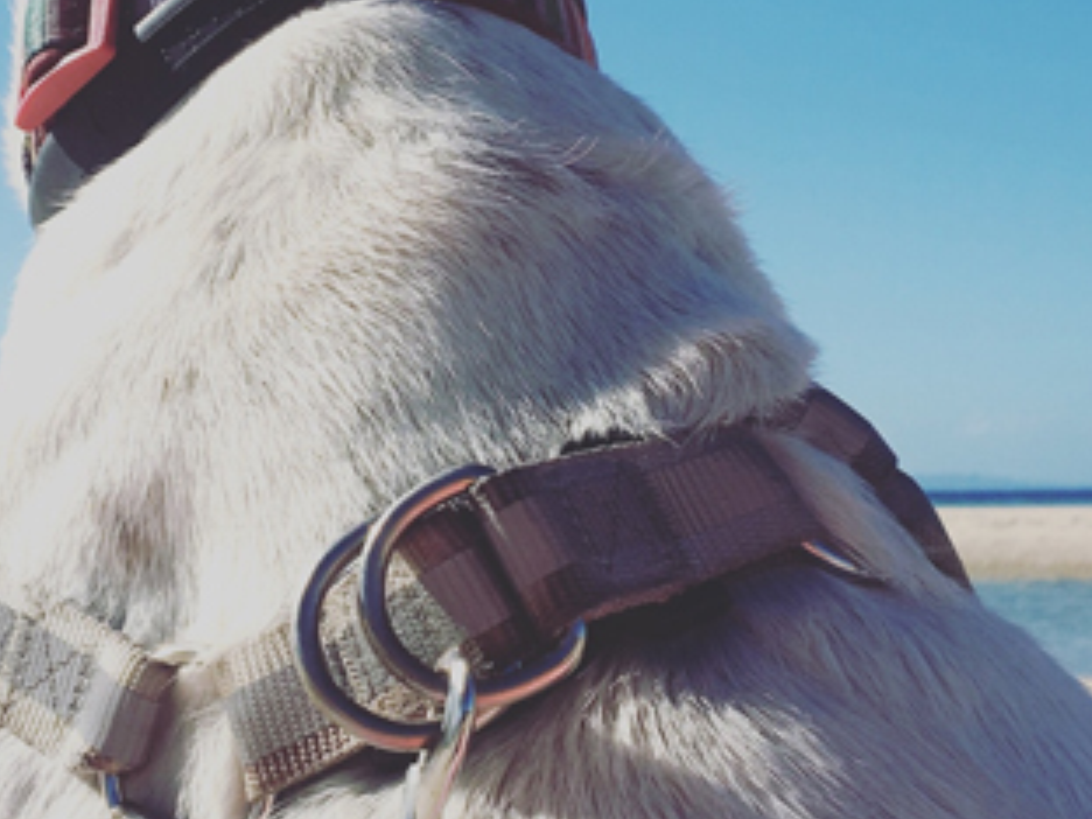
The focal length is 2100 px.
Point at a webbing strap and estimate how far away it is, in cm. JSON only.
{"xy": [442, 593], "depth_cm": 33.6}
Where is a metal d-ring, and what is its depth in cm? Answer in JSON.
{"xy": [390, 631], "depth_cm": 33.5}
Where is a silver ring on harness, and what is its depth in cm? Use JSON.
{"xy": [369, 715], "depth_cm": 33.5}
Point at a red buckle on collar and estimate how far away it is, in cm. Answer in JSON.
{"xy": [82, 57], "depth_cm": 45.6}
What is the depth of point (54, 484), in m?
0.398
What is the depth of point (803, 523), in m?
0.357
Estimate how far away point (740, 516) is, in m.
0.350
